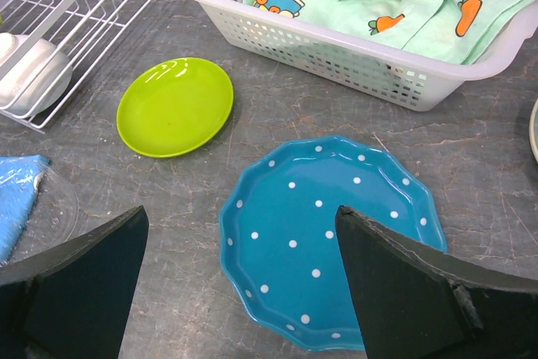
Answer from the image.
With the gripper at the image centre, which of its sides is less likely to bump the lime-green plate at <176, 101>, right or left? Right
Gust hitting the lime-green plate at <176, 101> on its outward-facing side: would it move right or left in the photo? Right
